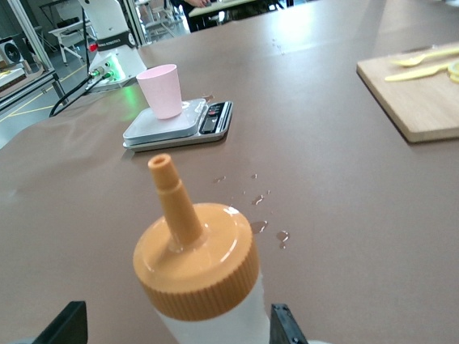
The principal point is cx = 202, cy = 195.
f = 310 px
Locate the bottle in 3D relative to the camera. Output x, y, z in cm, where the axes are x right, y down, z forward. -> (-0.2, 2.4, 11.7)
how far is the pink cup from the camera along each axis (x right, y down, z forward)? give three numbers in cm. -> (-7.4, -19.5, 54.8)
